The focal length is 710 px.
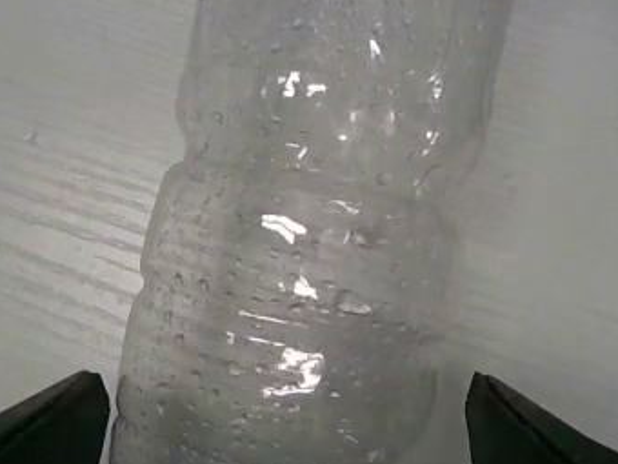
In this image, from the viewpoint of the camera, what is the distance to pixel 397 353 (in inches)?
6.54

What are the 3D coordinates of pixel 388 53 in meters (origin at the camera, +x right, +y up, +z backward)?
(0.020, 0.045, -0.186)

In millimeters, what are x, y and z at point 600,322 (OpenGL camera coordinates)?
(73, -23, -175)

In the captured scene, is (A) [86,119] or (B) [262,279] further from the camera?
(A) [86,119]

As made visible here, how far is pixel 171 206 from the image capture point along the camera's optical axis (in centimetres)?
17.4

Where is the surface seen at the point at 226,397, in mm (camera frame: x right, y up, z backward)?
(-19, -37, -158)

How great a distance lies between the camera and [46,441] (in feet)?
0.37

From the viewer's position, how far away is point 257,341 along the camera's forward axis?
0.16 metres

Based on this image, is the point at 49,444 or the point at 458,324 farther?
the point at 458,324

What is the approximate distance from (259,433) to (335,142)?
0.07m

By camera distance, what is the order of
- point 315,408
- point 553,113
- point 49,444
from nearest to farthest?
point 49,444
point 315,408
point 553,113

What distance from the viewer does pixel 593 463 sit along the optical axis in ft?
0.31

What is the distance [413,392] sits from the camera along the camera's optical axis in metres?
0.17

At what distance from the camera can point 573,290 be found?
17.6 centimetres

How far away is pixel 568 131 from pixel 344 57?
60 mm

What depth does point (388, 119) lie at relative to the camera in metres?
0.18

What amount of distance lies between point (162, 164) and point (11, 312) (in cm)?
5.3

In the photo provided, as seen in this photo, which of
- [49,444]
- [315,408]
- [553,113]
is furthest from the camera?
[553,113]

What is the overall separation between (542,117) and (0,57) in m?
0.14

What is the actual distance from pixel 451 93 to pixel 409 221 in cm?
3.6

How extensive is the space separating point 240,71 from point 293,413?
0.280ft

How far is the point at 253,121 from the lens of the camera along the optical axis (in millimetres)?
177

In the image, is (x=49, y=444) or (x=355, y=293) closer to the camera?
(x=49, y=444)
